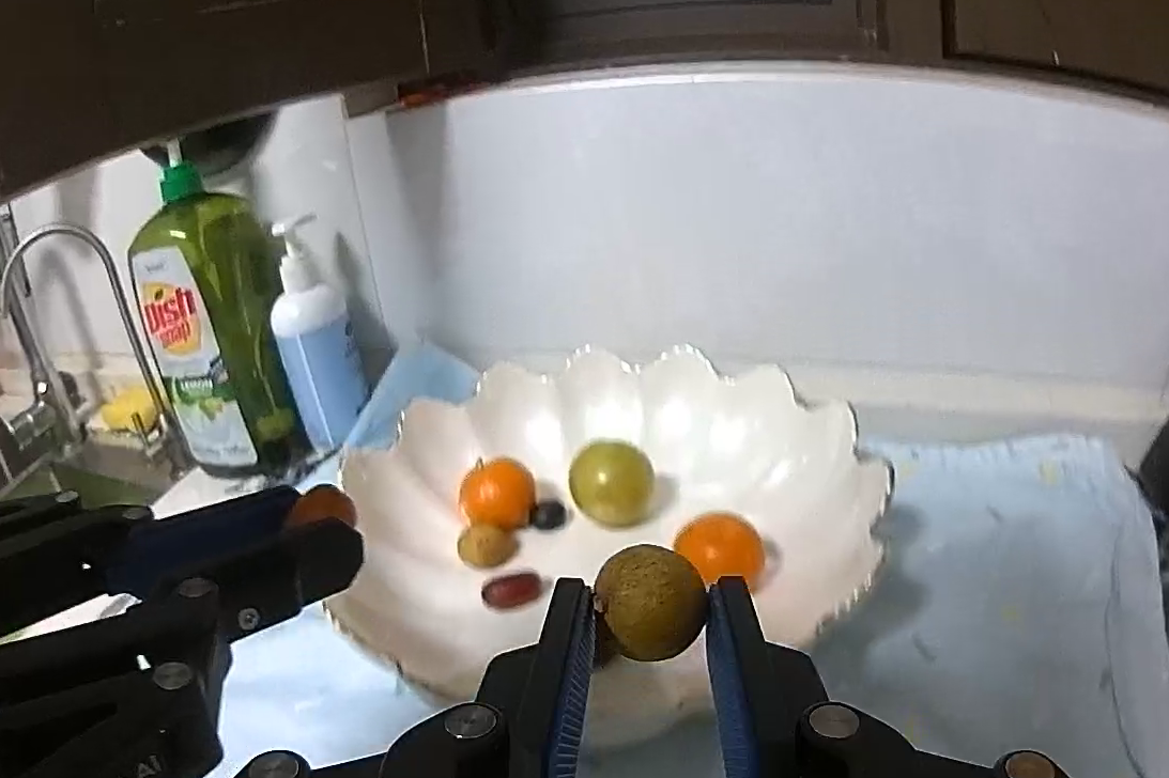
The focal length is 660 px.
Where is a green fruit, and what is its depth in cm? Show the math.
Position in the image: (613, 481)
Edge pixels: (569, 477), (653, 489)
Size in pixels = sqrt((653 - 569)^2 + (489 - 477)^2) = 85 px
True size ≈ 4.7 cm
Depth = focal length * true size / size in pixels = 660 * 4.7 / 85 = 36.5 cm
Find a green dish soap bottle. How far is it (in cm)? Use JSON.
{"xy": [202, 268], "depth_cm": 37.8}
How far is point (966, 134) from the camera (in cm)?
33.1
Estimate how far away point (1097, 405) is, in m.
0.38
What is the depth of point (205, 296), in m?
0.39
